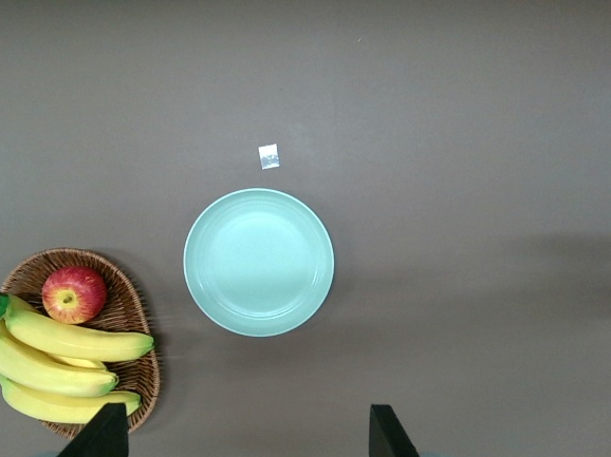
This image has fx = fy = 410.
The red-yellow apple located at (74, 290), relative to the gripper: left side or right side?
From what I can see, left.

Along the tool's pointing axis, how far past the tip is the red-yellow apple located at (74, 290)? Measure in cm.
Approximately 34.6 cm.

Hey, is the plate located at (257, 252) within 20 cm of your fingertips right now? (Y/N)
N

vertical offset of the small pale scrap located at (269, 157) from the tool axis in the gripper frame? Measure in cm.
The gripper should go 16.1 cm up.

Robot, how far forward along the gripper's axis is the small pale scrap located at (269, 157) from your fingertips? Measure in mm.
Close to 395 mm.

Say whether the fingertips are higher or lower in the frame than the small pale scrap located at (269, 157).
The fingertips are lower in the frame.

